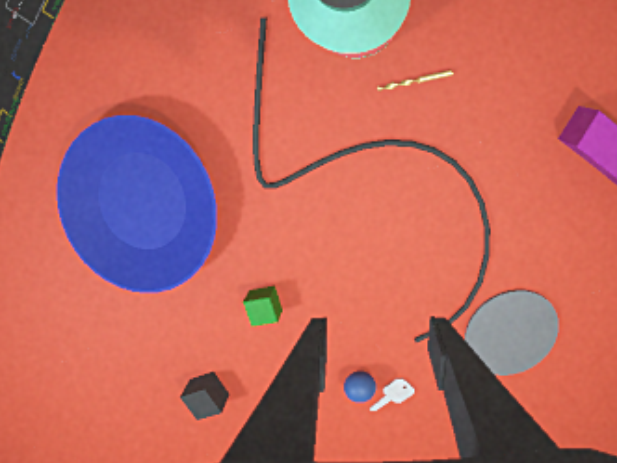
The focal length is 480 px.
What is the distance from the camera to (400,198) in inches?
14.72

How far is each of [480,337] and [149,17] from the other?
1.280 feet

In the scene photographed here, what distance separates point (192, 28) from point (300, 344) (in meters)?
0.300

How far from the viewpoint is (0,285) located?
0.459 m

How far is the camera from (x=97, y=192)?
0.401 metres

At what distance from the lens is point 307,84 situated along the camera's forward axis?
0.354 meters

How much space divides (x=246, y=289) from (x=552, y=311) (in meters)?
0.272

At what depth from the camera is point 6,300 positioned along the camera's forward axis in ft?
1.522

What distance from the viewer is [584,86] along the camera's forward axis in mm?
325

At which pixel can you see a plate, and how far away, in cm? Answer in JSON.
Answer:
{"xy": [136, 203], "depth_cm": 40.0}

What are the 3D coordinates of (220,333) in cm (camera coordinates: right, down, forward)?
(-8.2, 9.4, 43.6)

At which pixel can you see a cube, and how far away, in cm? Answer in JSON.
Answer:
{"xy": [262, 305], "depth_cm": 39.3}

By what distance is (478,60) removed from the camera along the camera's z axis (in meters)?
0.331

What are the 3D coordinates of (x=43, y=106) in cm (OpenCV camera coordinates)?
(-24.3, -11.1, 38.6)

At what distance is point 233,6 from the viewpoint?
1.119 ft

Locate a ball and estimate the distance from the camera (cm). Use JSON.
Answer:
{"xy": [359, 387], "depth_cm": 40.5}
